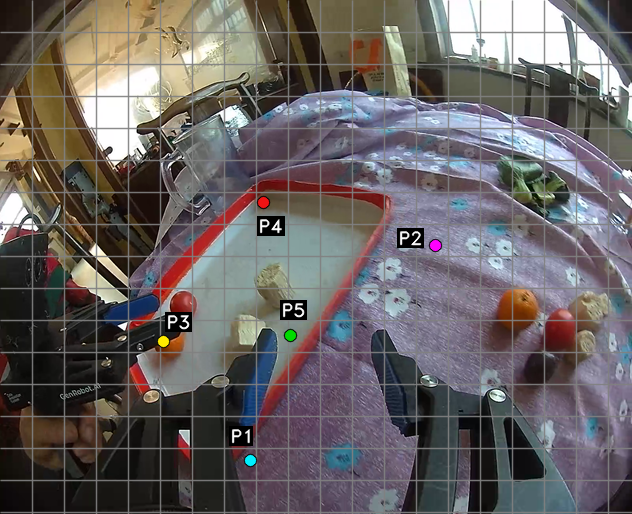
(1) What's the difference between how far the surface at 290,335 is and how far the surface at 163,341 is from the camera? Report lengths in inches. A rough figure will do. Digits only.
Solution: 2
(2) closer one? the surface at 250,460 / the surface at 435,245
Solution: surface at 250,460
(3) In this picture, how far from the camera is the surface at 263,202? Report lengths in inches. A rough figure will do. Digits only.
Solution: 13
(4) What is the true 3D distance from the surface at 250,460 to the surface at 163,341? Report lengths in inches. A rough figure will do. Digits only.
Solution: 4
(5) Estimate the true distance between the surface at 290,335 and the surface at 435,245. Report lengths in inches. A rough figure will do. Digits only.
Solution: 6
